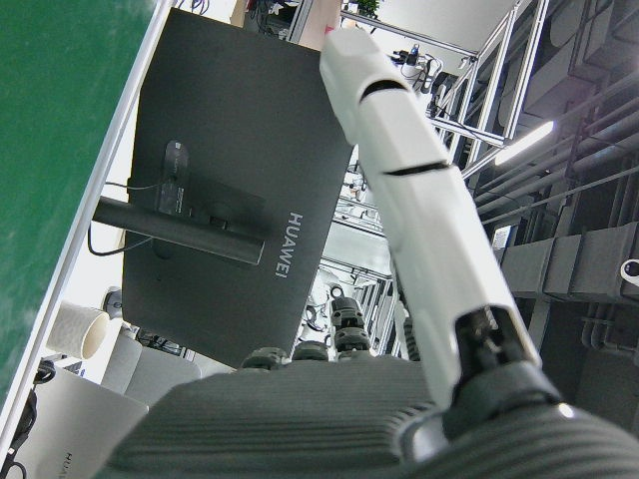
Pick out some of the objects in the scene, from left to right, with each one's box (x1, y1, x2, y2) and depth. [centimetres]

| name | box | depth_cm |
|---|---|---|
| silver laptop | [15, 368, 148, 479] | 78.7 |
| white paper cup | [47, 301, 110, 359] | 74.0 |
| black electronic device | [123, 10, 351, 367] | 64.1 |

